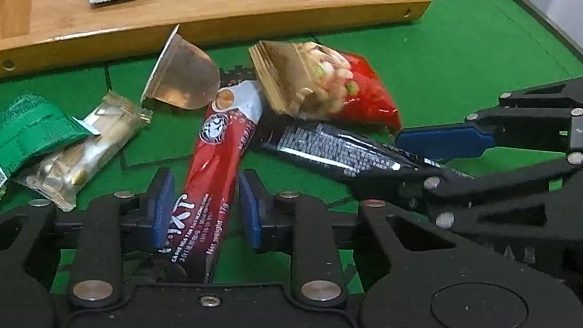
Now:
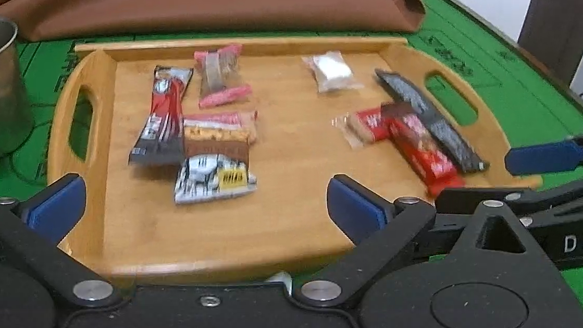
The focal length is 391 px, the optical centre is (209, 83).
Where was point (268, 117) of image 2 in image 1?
out of view
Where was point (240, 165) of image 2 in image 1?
out of view
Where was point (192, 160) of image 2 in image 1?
out of view
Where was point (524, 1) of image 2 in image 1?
out of view
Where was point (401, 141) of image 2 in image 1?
out of view
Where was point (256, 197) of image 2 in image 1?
out of view
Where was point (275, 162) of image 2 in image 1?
out of view
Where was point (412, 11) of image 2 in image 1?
out of view
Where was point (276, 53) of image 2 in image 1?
out of view
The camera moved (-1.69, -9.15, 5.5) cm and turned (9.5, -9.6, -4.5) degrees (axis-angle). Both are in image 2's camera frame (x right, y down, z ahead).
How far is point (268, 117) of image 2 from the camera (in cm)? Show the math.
In image 1: out of view, so can't triangulate
Estimated depth ~ 32.0 cm
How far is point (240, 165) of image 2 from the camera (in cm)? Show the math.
In image 1: out of view, so can't triangulate
Estimated depth ~ 25.2 cm
